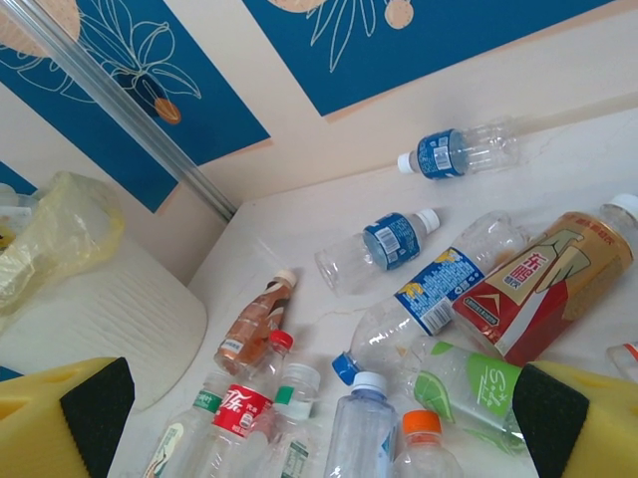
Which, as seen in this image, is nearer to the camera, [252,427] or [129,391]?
[129,391]

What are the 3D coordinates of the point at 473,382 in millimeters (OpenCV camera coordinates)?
(117, 108, 292)

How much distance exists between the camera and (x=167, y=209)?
0.865m

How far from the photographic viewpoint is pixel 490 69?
1.596 feet

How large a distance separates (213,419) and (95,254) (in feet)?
0.830

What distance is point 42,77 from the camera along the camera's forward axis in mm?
708

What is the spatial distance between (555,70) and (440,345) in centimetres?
36.4

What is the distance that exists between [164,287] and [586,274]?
536 mm

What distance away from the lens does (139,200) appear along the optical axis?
2.688 feet

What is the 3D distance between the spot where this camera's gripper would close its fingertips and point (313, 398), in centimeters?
35.0

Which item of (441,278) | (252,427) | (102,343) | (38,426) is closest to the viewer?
(38,426)

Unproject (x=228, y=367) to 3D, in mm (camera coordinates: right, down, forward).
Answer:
(-111, 162, 490)

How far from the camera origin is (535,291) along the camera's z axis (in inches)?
12.05

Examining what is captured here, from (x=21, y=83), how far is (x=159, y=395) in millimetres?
593

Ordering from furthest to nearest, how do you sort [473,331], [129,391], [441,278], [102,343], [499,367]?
1. [102,343]
2. [441,278]
3. [473,331]
4. [499,367]
5. [129,391]

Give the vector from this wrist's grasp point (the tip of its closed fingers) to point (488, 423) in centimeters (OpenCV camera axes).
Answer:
(11.8, 9.5, 17.6)

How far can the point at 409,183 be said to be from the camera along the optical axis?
604 mm

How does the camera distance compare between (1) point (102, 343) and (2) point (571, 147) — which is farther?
(1) point (102, 343)

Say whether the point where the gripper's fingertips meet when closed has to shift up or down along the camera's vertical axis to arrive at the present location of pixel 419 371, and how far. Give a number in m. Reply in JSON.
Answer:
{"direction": "down", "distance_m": 0.077}

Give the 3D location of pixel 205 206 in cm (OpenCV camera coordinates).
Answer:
(-26.6, -7.8, 93.8)

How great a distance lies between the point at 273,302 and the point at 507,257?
0.305m

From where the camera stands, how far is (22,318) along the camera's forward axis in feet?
1.508

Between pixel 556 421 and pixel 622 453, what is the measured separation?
0.016 meters

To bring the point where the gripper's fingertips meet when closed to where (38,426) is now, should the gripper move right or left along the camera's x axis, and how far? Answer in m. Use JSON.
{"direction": "left", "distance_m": 0.048}

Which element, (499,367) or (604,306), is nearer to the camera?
(499,367)

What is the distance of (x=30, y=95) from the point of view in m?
0.692

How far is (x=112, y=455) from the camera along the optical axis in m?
0.088
